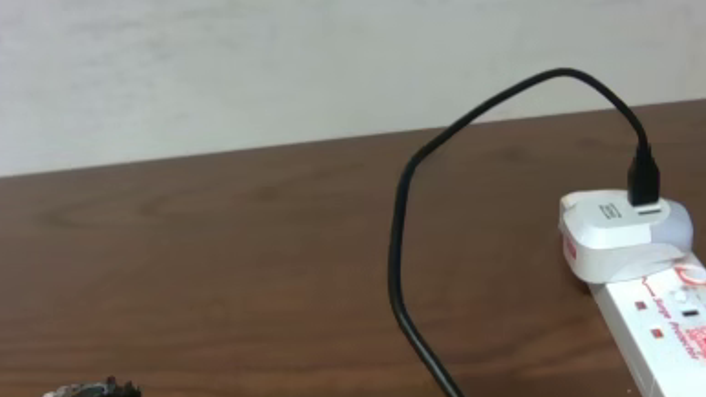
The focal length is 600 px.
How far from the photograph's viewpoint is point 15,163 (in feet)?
2.19

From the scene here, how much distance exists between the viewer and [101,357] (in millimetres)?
388

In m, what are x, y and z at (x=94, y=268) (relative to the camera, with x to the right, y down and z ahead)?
(-0.201, 0.055, 0.487)

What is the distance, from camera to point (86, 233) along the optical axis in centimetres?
54.0

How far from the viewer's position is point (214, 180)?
23.20 inches

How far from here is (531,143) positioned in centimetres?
54.4

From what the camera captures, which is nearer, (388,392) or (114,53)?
(388,392)

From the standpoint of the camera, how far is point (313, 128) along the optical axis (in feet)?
2.05

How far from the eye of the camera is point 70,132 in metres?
0.65

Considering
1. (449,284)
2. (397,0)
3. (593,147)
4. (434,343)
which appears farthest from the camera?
(397,0)

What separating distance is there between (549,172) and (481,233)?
10.5 cm

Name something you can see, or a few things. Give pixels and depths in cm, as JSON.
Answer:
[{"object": "white adapter", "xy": [615, 227], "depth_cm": 31.2}, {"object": "socket", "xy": [688, 343], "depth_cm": 27.1}]

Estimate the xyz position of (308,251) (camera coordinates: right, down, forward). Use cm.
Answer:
(-3.2, 4.0, 45.2)

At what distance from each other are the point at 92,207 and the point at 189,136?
118 mm

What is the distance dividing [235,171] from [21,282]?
0.20 metres

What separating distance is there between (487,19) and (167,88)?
1.053 feet

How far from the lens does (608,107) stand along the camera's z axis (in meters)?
0.58

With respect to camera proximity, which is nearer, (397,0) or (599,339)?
(599,339)
